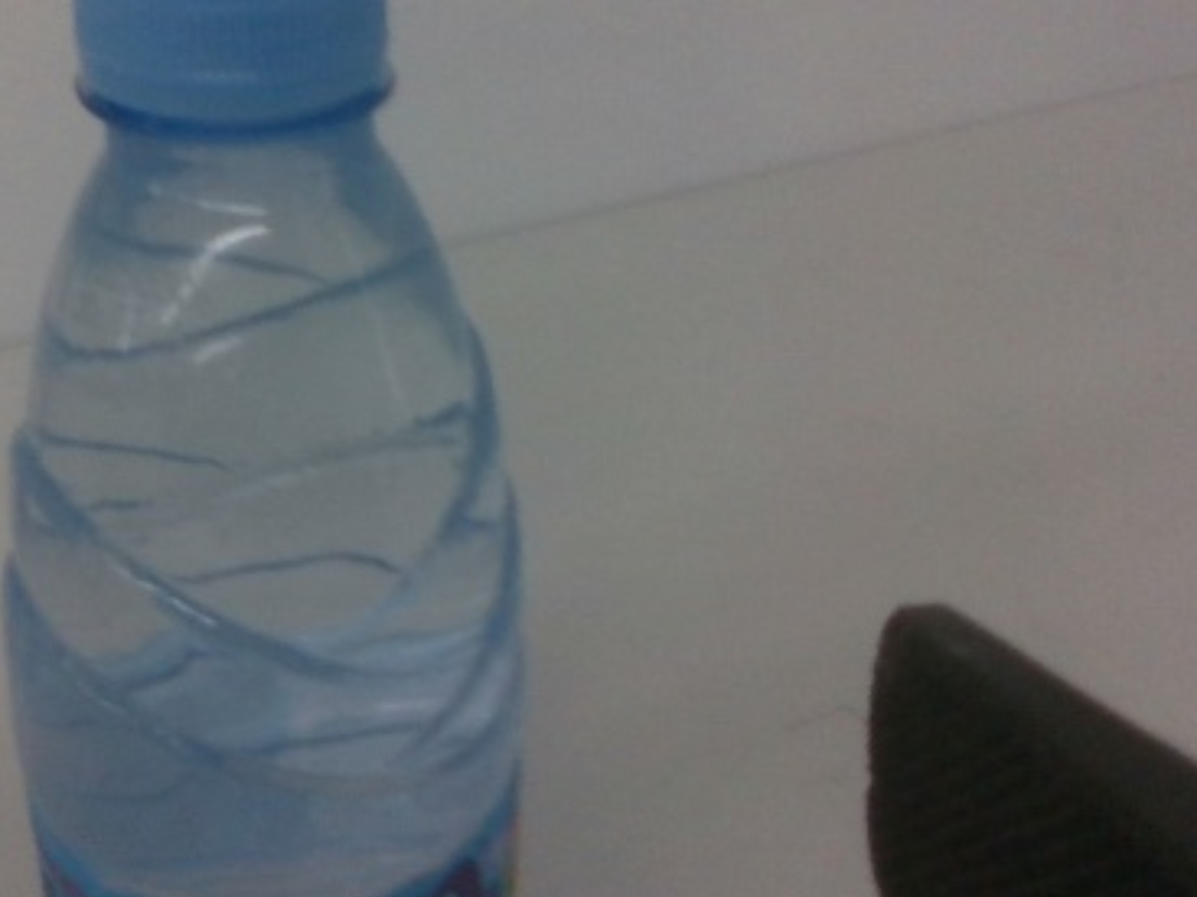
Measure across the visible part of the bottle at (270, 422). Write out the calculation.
Physical size ≈ 11.8 cm
Opposite edges: (27, 422), (494, 422)
Apparent size = 494 - 27 = 467 px
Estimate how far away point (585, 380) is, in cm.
38.9
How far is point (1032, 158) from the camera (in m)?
0.51
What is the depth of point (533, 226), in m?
0.47
